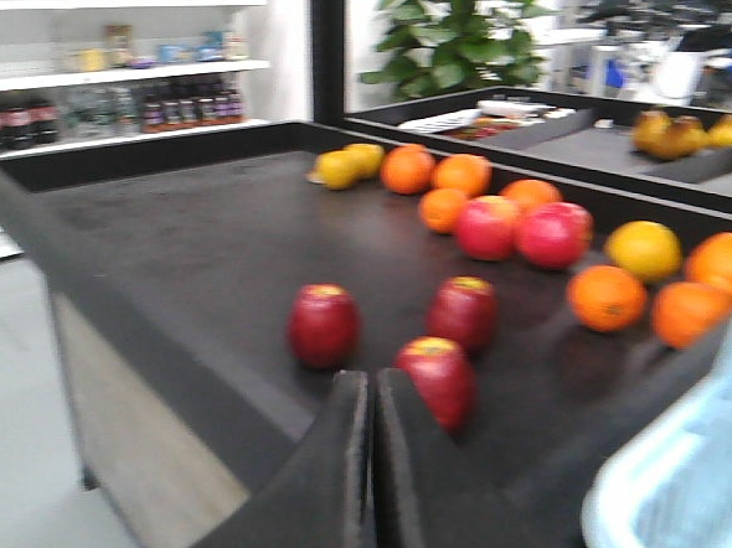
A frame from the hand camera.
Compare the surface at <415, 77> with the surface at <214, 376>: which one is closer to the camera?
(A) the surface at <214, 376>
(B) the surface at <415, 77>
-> (A)
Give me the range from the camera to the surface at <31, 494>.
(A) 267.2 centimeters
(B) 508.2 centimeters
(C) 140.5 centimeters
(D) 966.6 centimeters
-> (C)
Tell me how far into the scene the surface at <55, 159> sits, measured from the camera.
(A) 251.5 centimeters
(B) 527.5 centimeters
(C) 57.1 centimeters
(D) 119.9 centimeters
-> (D)
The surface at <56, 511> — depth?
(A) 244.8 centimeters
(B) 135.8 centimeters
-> (B)
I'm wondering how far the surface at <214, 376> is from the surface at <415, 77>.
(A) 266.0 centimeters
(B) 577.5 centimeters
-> (A)
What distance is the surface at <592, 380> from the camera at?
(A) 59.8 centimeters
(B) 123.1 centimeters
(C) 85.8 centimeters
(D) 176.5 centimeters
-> (A)
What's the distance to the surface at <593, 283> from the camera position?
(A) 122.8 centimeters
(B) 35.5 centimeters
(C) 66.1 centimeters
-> (C)
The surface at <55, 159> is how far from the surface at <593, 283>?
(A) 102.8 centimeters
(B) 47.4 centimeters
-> (A)
